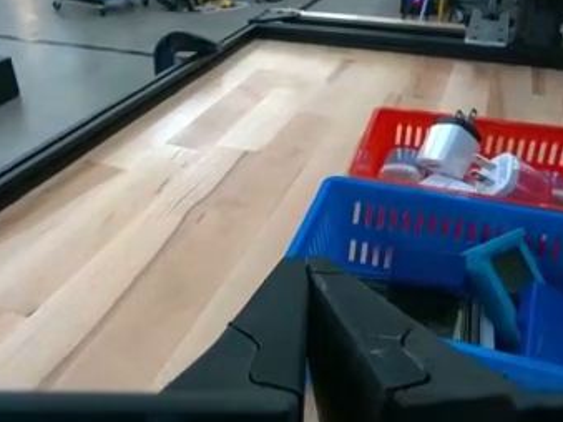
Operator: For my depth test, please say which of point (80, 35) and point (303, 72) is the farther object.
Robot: point (80, 35)
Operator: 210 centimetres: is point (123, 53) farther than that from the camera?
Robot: yes
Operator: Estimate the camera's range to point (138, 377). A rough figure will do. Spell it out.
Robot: twenty-six centimetres
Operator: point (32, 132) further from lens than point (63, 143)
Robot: yes
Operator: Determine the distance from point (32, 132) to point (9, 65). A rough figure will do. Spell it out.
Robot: fifty-nine centimetres
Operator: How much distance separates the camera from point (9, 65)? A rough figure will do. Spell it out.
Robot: two hundred sixty-seven centimetres
